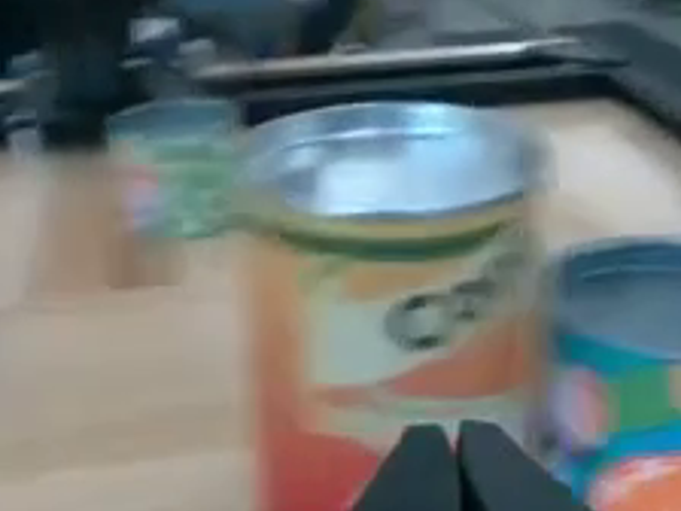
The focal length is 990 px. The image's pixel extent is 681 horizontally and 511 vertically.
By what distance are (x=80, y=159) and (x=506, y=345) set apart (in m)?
0.51

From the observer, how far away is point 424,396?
0.20 meters

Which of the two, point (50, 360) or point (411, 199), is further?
point (50, 360)

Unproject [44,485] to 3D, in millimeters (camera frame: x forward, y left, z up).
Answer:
(273, 83, -65)

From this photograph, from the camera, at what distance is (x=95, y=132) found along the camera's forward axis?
2.241 feet

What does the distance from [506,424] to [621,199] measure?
37.9 centimetres

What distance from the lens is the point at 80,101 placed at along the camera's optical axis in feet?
2.21

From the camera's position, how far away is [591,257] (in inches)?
10.35

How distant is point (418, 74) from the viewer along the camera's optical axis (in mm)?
782

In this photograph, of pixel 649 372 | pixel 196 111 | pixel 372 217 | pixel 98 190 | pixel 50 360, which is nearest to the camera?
pixel 372 217

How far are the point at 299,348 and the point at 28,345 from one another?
0.568 feet

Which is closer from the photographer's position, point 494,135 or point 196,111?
point 494,135

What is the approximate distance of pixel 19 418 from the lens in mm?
304

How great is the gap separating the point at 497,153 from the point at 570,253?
0.06m

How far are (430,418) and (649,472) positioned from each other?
0.203 ft

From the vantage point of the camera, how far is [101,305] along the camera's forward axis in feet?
1.21

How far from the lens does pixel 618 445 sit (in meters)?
0.23

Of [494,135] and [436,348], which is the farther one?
[494,135]

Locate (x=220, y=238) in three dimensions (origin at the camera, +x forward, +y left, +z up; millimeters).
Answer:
(541, 66, 8)

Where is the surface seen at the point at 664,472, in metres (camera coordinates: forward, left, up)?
(0.231, -0.077, -0.052)

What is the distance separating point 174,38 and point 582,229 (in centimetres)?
34.0

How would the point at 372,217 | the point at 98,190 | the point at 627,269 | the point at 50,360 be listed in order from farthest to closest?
the point at 98,190 → the point at 50,360 → the point at 627,269 → the point at 372,217

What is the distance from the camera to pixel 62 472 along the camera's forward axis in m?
0.28
